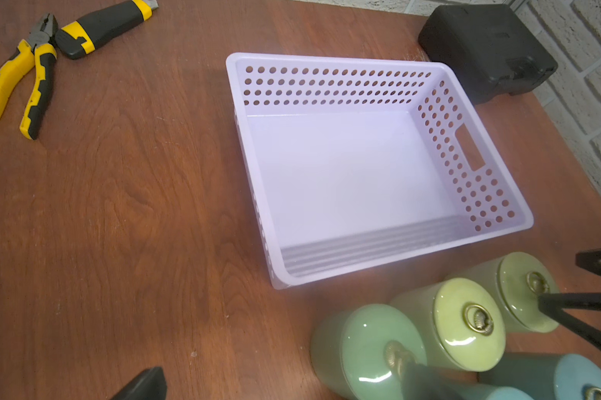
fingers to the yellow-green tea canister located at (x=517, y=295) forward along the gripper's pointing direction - 0.149 m
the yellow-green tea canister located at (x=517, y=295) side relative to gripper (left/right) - right
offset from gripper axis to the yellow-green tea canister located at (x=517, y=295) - right by 0.244 m and down by 0.095 m
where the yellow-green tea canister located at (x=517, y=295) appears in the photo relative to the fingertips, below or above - above
